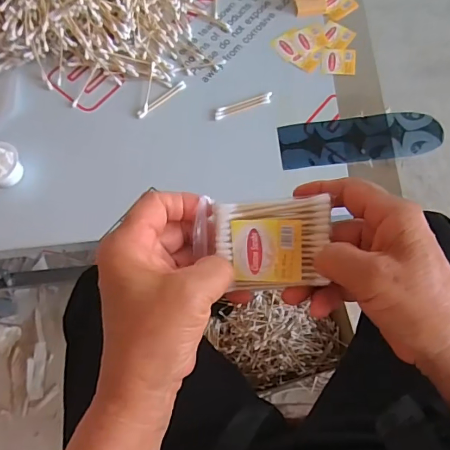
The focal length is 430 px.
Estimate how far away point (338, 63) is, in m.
0.56
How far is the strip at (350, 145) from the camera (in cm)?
52.3
